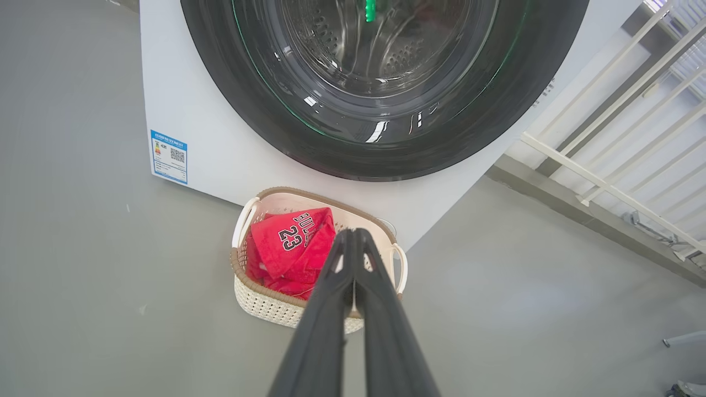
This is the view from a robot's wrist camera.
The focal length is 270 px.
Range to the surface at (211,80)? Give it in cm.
Estimated at 43.1 cm.
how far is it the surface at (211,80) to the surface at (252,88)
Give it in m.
I'd say 0.089 m.
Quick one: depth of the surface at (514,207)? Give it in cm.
125.1 cm.
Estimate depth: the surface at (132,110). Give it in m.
About 0.705 m from the camera.
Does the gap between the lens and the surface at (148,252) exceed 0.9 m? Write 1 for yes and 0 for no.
0
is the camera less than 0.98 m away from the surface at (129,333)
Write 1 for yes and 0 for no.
1
